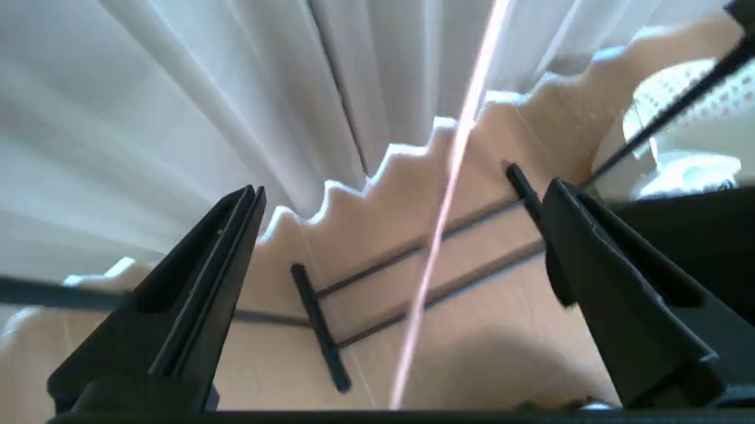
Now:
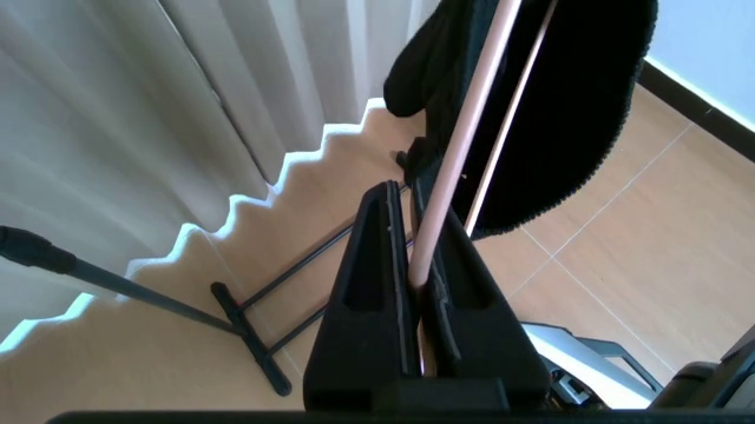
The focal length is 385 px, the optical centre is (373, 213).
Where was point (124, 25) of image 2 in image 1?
[260, 17]
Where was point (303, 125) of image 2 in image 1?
[418, 117]
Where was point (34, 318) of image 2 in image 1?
[136, 261]
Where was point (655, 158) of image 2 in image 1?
out of view
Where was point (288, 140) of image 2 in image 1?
[395, 131]
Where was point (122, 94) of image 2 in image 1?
[244, 86]
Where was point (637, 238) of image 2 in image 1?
out of view
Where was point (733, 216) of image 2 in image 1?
out of view
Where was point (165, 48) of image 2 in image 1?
[296, 43]
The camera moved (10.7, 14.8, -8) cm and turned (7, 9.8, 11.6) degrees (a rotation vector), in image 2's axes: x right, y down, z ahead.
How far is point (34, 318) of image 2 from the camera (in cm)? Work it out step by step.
Match in image 1: (136, 261)
Lens distortion: small
Corrected for the turn = (136, 261) rotated by (-7, -9.8, -11.6) degrees = (46, 382)
Parallax in y = 382 - 318 = 64 px
Pixels from centre = 382 - 213 = 169 px
Depth = (focal length · move down - pixels from centre · move ahead) / parallax = (385 · 14.8 - 169 · (-8)) / 64 = (5698 - (-1352)) / 64 = 7050 / 64 = 110.2 cm
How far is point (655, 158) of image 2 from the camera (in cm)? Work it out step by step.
Match in image 1: out of view, so can't triangulate
Depth by eye ≈ 134.0 cm
